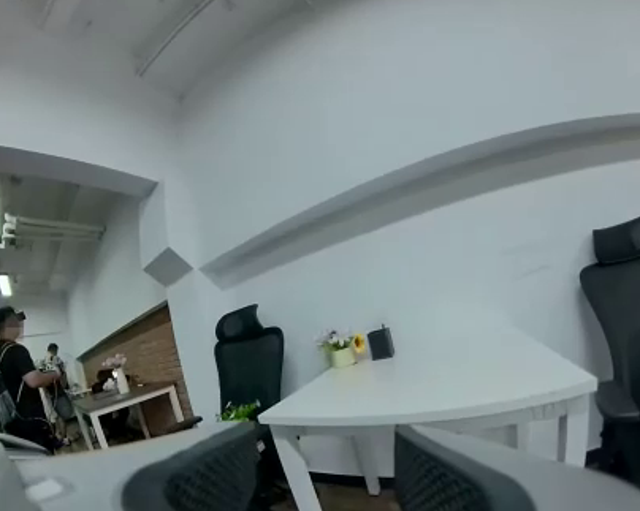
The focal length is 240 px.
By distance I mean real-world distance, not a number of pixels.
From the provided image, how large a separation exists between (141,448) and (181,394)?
2.37 meters

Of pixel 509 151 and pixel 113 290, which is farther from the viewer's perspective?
pixel 113 290

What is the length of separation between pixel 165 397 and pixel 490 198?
288.9 cm

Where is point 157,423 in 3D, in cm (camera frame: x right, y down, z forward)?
(-183.5, 175.1, 192.1)

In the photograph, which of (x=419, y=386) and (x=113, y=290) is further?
(x=113, y=290)

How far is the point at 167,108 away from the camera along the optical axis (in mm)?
1765

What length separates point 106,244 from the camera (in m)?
2.47

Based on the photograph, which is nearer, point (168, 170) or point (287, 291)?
point (287, 291)

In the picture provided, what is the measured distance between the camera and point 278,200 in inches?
46.75

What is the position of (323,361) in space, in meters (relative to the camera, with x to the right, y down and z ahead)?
(0.019, 0.535, 1.127)

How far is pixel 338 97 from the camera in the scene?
1.13 meters

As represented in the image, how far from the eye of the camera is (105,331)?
2.39m

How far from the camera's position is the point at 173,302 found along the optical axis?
1.49 meters

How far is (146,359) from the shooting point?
2.04 meters

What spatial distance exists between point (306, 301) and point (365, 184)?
634 millimetres

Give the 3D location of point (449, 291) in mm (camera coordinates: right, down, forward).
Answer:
(539, 136, 916)

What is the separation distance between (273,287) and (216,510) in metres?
1.31

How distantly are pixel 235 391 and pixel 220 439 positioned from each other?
4.256 ft

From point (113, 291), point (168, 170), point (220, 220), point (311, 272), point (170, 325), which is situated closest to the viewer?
point (311, 272)

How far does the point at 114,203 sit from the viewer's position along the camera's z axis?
8.071 ft

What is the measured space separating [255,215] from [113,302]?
7.833 ft

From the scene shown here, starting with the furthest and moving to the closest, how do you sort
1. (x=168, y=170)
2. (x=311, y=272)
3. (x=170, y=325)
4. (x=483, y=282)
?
(x=170, y=325)
(x=168, y=170)
(x=311, y=272)
(x=483, y=282)

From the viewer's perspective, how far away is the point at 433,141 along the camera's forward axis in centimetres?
88.3
